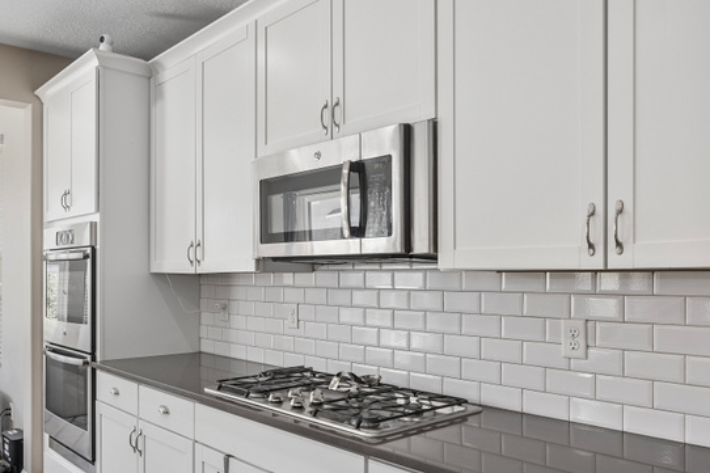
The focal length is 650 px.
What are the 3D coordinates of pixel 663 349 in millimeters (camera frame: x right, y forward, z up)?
(828, 1819, -310)

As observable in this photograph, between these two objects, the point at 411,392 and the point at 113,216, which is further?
the point at 113,216

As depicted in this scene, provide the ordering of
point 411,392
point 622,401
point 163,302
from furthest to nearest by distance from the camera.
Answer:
point 163,302
point 411,392
point 622,401

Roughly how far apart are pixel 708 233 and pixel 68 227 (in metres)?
3.12

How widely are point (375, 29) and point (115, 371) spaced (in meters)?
1.93

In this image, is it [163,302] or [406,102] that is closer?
[406,102]

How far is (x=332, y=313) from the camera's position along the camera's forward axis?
2.83 metres

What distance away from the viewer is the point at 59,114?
3.67 metres

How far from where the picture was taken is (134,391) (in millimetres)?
2834

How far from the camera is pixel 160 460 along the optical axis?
2.64 meters

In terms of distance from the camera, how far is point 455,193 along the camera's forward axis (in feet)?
6.44

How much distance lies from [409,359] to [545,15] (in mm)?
1298

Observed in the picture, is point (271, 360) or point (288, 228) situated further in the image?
point (271, 360)

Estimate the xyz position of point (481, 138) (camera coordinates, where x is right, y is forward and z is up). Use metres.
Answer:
(0.35, 1.90, 0.27)

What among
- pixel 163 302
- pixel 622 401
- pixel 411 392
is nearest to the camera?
pixel 622 401

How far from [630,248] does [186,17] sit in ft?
8.71

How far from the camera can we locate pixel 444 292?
237 cm

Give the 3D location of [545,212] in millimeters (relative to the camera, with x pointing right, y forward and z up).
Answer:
(493, 1756, 57)

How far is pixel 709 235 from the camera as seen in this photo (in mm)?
1479

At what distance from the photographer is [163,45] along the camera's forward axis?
3.79m

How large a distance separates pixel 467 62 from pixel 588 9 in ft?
1.19

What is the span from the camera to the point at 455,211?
1964mm

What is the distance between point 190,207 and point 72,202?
0.84 meters
